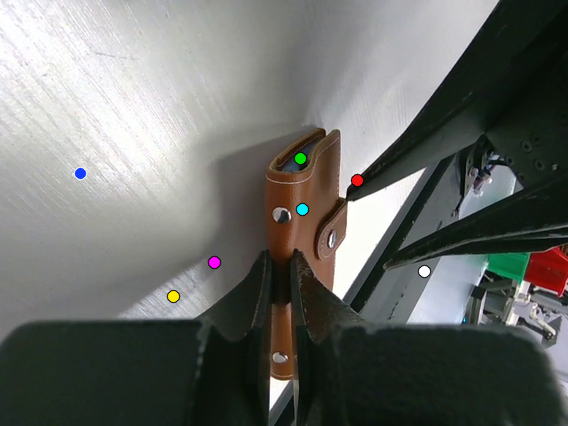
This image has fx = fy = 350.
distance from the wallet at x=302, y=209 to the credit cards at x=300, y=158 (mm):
24
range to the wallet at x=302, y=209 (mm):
131
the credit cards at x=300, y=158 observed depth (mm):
142
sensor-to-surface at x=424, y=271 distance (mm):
417
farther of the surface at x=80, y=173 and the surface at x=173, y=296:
surface at x=173, y=296
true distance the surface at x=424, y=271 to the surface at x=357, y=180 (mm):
296
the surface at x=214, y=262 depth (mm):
147
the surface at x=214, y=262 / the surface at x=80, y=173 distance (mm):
65
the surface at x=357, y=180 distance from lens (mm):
165
